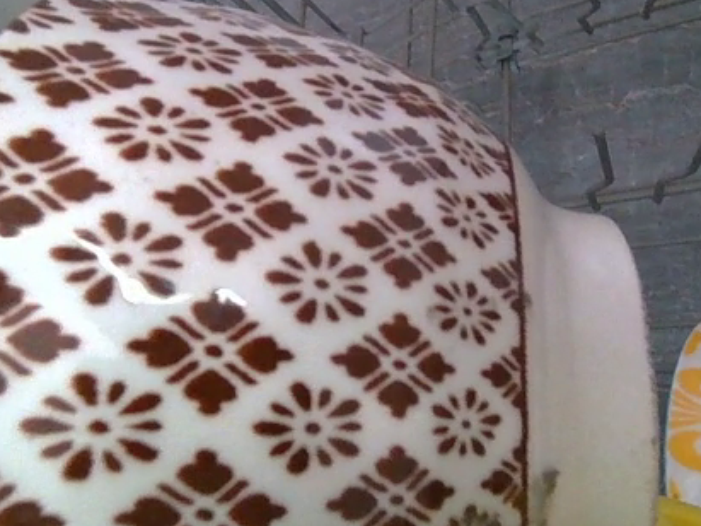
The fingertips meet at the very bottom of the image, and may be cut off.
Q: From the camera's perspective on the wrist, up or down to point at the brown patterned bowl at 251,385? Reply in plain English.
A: For the fingers to point right at the brown patterned bowl at 251,385, the wrist-cam view says move up.
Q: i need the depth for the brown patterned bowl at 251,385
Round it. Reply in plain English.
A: Measured from the camera, the brown patterned bowl at 251,385 is 2 inches away.
